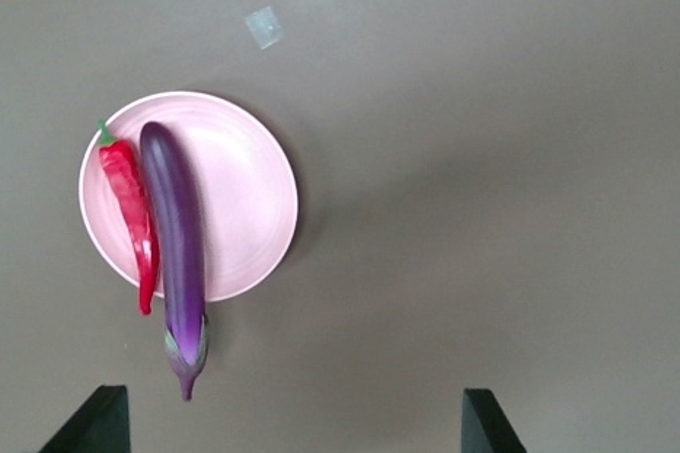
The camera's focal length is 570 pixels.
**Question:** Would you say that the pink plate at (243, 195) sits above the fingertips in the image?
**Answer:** yes

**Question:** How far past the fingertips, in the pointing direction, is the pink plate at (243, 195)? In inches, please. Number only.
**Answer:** 14.3

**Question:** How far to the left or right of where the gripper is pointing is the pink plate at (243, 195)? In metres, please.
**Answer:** 0.073 to the left

